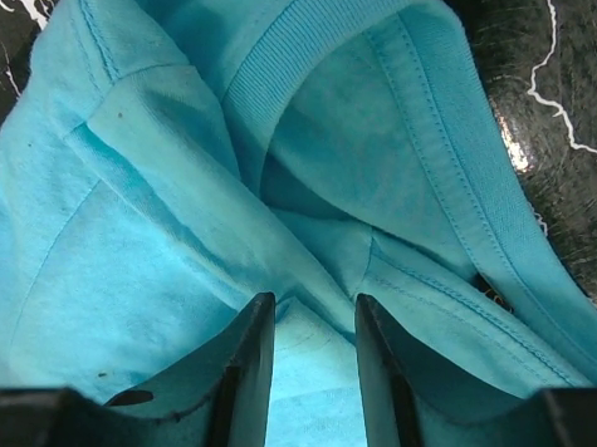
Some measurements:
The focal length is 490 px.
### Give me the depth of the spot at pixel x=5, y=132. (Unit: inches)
Depth: 5.9 inches.

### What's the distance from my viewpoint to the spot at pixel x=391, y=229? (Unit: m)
It's roughly 0.151 meters from the lens.

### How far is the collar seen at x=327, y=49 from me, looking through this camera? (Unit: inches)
4.6 inches or so.

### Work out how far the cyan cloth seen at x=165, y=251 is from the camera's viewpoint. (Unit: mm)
It's roughly 162 millimeters from the lens.

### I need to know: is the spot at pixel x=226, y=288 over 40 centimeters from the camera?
No.

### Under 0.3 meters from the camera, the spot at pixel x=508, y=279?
Yes.

